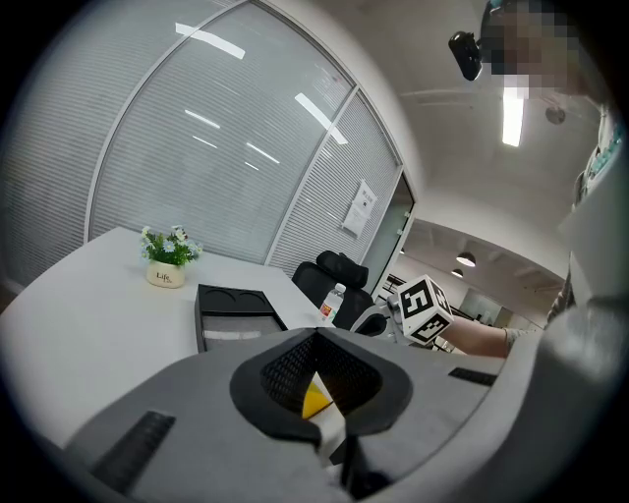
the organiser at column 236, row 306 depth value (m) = 0.348
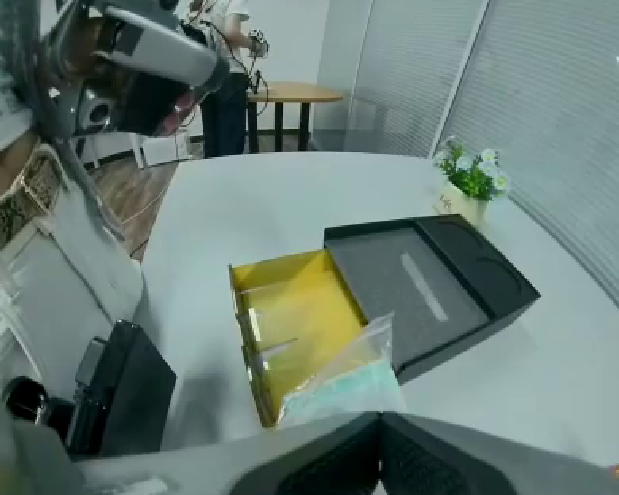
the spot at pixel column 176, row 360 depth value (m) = 0.262
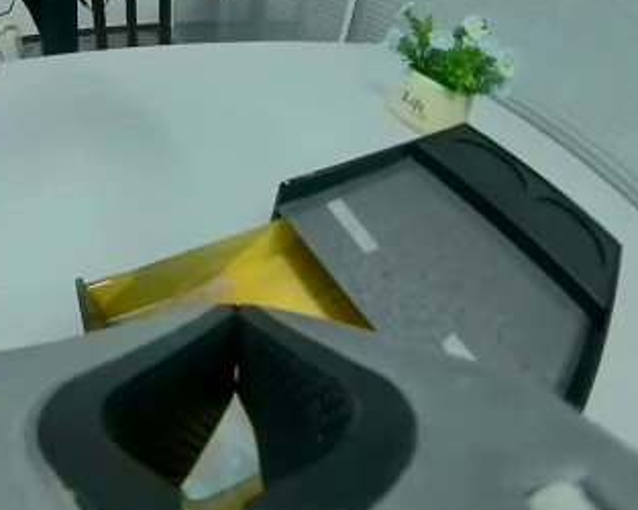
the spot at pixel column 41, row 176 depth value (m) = 0.206
